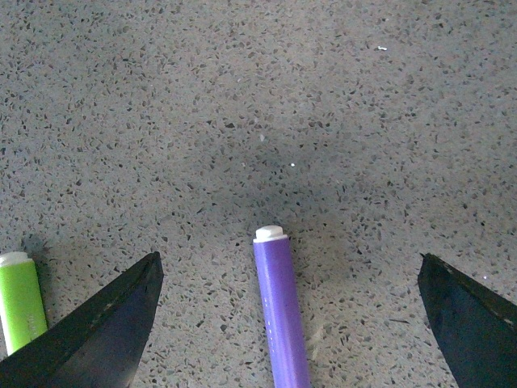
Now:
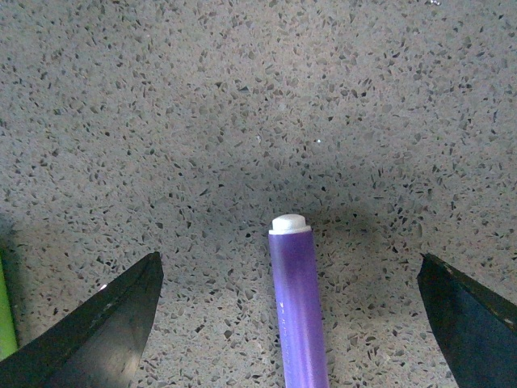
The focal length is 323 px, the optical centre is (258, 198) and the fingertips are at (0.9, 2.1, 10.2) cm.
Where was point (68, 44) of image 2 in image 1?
[88, 95]
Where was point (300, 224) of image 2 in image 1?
[279, 233]
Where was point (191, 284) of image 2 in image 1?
[191, 287]
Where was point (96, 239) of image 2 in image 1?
[113, 252]
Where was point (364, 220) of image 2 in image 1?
[333, 228]
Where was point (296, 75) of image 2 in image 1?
[272, 112]
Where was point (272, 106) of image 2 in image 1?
[253, 137]
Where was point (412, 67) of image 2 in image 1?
[366, 101]
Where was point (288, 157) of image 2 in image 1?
[268, 178]
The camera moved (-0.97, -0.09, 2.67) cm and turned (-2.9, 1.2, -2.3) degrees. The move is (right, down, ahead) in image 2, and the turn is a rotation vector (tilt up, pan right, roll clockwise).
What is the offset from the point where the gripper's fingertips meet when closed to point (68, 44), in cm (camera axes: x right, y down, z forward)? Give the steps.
Same point in image 1: (88, 95)
Lens distortion: small
Corrected for the turn = (88, 95) rotated by (2.9, -1.2, 2.3) degrees = (81, 68)
Shift in y = 68 - 44 = 24 px
Pixels from centre = 68 - 198 = -130 px
Depth = (focal length · move down - pixels from centre · move ahead) / shift = (323 · (-0.09) - (-130) · 2.67) / 24 = (-29.07 - (-347.1)) / 24 = 318.03 / 24 = 13.3 cm
Right of the camera ≈ -8.0 cm
Down from the camera ≈ -6.4 cm
From the fingertips = (right, down, depth) - fingertips = (-8.0, -6.4, 13.3) - (0.9, 2.1, 10.2) = (-8.9, -8.5, 3.1) cm
Between the fingers? no
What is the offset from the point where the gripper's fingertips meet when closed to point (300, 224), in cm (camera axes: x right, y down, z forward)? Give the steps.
Same point in image 1: (279, 233)
Lens distortion: small
Corrected for the turn = (279, 233) rotated by (2.9, -1.2, 2.3) degrees = (271, 217)
Shift in x = 271 - 300 = -29 px
Pixels from centre = 271 - 258 = 13 px
Depth = (focal length · move right - pixels from centre · move ahead) / shift = (323 · (-0.97) - 13 · 2.67) / (-29) = (-313.31 - 34.71) / (-29) = -348.02 / (-29) = 12.0 cm
Right of the camera = (x - centre x) · depth / focal length = (300 - 258) · 12.0 / 323 = 1.6 cm
Down from the camera = (y - centre y) · depth / focal length = (224 - 198) · 12.0 / 323 = 1.0 cm
From the fingertips = (right, down, depth) - fingertips = (1.6, 1.0, 12.0) - (0.9, 2.1, 10.2) = (0.7, -1.1, 1.8) cm
Between the fingers? no
